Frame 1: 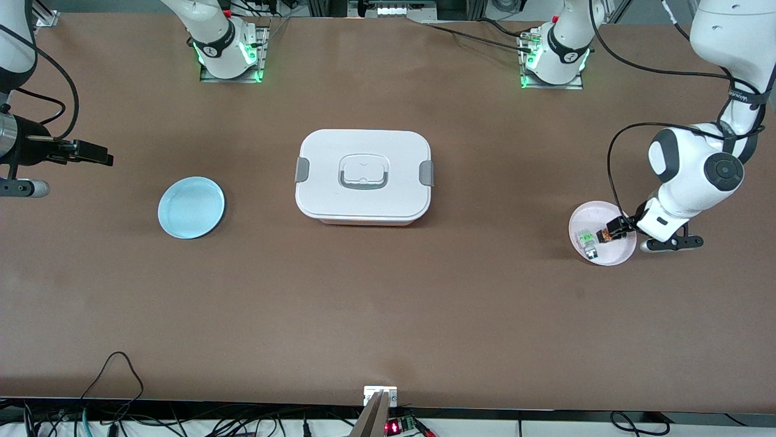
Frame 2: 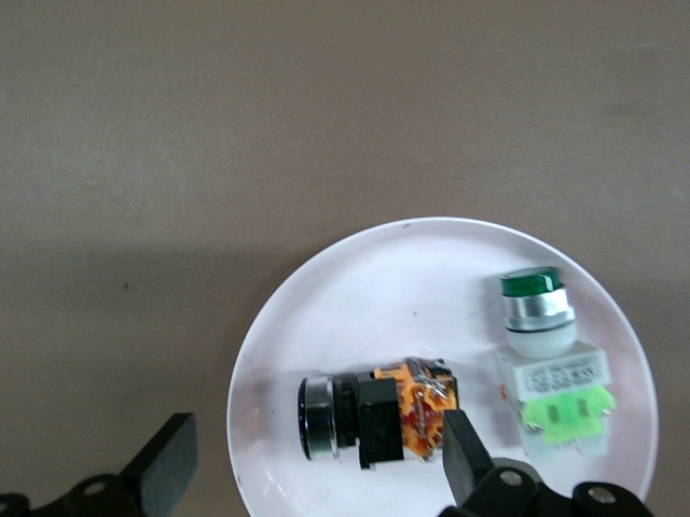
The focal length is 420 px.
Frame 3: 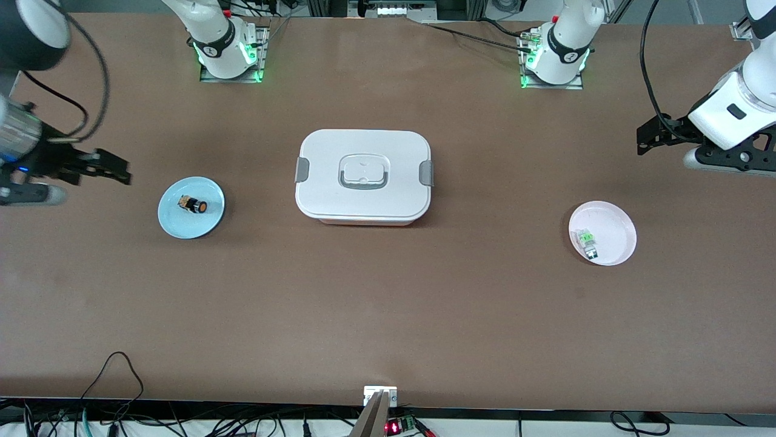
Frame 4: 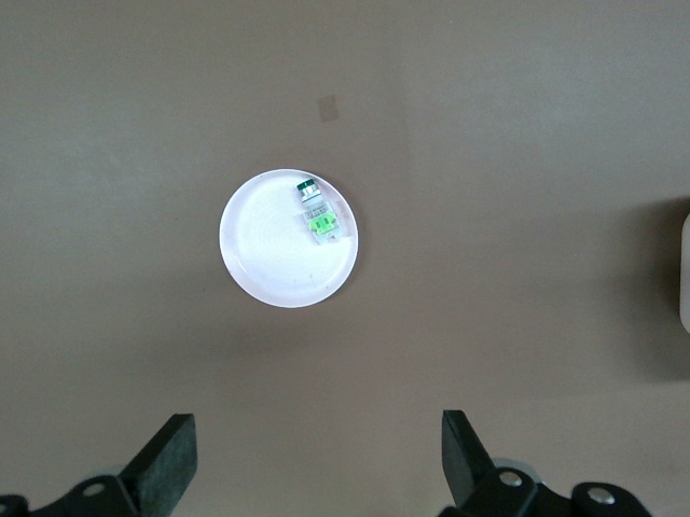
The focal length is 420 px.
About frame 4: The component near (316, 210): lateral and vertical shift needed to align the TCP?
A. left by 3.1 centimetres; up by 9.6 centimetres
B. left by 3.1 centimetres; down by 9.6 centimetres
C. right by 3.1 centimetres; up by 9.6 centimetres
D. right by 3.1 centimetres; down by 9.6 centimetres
A
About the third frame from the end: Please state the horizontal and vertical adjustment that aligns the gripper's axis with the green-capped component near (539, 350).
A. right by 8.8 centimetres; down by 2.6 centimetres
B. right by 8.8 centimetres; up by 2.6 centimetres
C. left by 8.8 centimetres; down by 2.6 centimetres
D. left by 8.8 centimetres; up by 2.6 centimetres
B
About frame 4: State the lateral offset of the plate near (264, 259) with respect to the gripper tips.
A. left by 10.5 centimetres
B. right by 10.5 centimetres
A
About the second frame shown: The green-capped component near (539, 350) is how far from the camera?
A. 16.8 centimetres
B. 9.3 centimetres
A
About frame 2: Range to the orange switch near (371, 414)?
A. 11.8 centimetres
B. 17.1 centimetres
B
